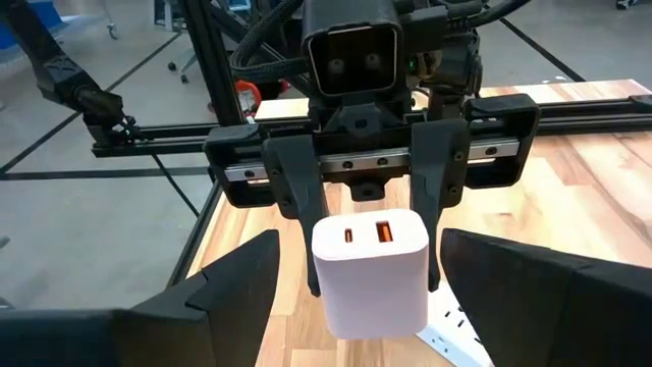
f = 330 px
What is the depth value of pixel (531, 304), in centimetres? 6.8 cm.
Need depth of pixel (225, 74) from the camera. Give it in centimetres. 50.3 cm.
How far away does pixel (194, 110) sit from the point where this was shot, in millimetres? 2333 mm.
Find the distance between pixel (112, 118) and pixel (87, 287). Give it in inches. 42.8 in.
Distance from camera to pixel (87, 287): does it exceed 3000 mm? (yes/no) No.
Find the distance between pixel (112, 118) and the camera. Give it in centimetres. 57.4 cm.
